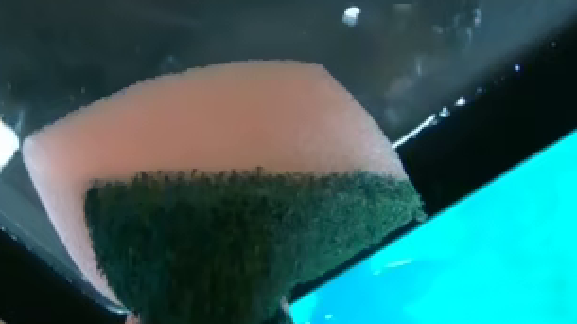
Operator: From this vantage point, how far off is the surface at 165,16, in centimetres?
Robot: It's roughly 21.5 cm from the lens.
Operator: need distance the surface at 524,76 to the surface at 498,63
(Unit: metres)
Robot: Close to 0.011 m.
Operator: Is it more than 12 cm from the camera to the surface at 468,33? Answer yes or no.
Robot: Yes
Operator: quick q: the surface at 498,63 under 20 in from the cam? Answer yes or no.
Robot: Yes
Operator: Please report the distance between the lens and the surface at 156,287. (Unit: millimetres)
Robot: I'd estimate 72 mm.
